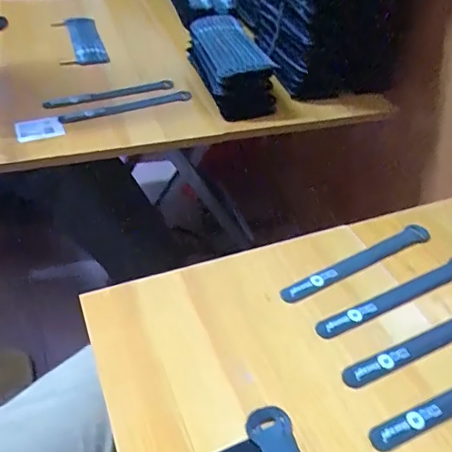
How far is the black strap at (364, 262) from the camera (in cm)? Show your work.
Edge pixels: (281, 297), (426, 229)
Physical size ≈ 16.9 cm
Size in the image = √((426 − 281)² + (297 − 229)²) = 160 px
Focal length ≈ 470 px
Distance = focal length × physical size ÷ size in the image = 470 × 16.9 ÷ 160 = 49.6 cm
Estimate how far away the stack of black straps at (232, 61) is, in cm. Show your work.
Edge pixels: (207, 15), (264, 116)
Physical size ≈ 18.3 cm
Size in the image = √((264 − 207)² + (116 − 15)²) = 116 px
Distance = focal length × physical size ÷ size in the image = 470 × 18.3 ÷ 116 = 74.1 cm
